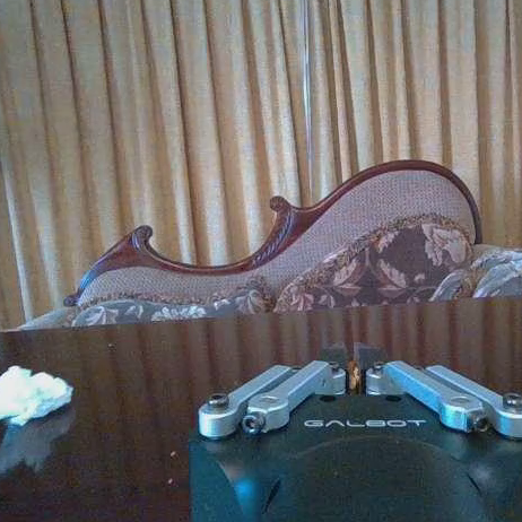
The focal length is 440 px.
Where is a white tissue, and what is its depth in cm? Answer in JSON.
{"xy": [23, 396], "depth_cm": 34.7}
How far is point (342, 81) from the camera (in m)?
2.240
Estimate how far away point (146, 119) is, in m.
2.216
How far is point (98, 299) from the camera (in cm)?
156.1
